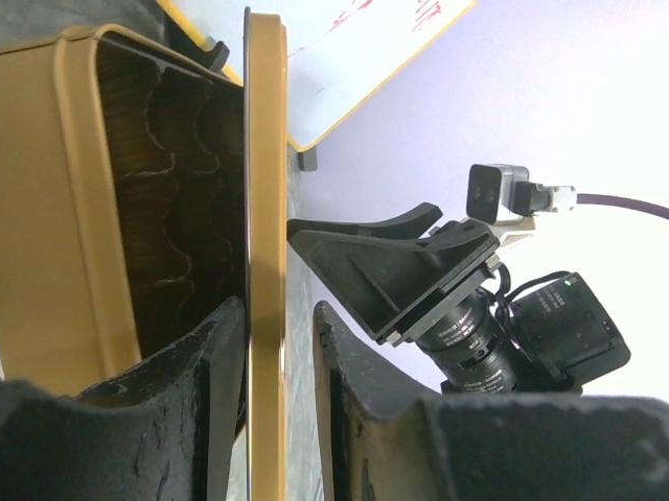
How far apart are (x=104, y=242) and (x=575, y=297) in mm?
299

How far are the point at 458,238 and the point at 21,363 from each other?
0.239m

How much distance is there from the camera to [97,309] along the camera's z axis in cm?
13.8

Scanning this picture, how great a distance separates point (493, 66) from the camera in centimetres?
63.3

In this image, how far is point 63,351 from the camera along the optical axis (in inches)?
5.70

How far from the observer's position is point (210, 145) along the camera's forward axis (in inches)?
8.98

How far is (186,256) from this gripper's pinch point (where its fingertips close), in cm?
6.4

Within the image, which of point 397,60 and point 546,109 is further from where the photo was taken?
point 546,109

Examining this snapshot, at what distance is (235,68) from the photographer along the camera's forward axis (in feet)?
1.065

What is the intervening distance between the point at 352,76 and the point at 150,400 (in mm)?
461

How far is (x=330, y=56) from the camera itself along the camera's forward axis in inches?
16.07

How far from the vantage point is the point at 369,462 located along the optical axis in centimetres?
5.2

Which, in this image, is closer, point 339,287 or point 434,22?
point 339,287

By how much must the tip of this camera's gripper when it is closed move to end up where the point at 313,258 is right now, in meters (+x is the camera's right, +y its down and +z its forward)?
(0.005, -0.014, 0.131)

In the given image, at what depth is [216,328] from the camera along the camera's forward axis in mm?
109

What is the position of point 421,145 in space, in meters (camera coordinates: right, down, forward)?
(0.125, -0.152, 0.668)

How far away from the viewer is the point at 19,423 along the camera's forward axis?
1.24 inches

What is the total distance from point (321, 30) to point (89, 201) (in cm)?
28.9

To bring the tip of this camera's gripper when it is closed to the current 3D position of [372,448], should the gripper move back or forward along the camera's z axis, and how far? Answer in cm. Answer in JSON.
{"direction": "back", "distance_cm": 10.0}

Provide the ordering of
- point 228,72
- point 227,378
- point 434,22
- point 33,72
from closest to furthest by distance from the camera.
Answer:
point 227,378 < point 33,72 < point 228,72 < point 434,22

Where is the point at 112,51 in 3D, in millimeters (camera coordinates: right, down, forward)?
(-76, -68, 148)

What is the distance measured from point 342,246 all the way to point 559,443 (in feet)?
0.820

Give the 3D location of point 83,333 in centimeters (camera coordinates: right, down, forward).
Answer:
(-8.3, 2.8, 14.2)

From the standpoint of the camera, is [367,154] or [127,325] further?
[367,154]

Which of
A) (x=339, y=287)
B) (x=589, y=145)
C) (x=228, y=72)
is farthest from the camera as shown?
(x=589, y=145)

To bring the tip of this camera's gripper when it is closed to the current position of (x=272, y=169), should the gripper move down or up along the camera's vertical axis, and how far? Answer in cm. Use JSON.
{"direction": "up", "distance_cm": 4.2}

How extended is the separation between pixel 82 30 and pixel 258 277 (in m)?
0.093
